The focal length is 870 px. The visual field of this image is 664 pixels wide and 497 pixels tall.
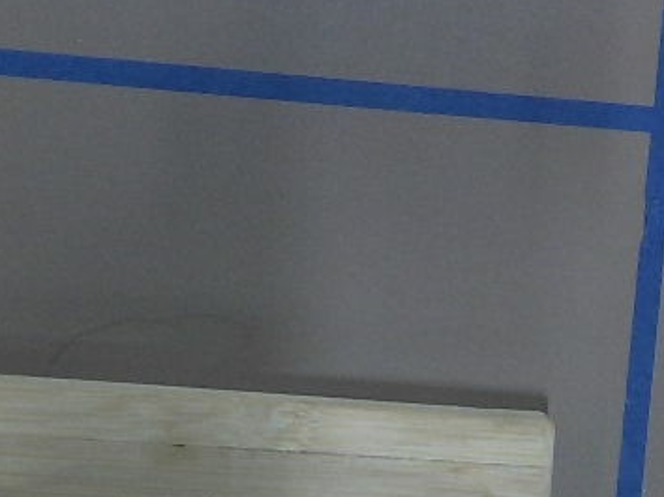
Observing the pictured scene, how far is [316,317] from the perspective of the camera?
334 mm

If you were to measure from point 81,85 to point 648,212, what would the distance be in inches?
8.73

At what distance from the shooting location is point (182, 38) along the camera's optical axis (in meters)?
0.335

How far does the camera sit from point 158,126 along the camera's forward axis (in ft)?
1.101

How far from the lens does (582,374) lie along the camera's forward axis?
0.330 metres

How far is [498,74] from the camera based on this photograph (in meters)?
0.331

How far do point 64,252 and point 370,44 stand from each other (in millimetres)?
141

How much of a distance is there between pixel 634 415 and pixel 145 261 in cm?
19.8

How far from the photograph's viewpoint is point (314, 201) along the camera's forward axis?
334mm

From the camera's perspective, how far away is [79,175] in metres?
0.337

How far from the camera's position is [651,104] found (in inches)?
12.95

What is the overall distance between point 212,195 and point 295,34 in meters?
0.069

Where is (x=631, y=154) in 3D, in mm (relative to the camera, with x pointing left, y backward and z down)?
(-115, -329, -36)

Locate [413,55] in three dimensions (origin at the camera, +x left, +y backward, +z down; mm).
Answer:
(-31, -332, -74)

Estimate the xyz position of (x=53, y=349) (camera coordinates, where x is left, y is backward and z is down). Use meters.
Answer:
(0.106, -0.337, 0.039)

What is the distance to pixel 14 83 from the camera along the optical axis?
0.337 meters
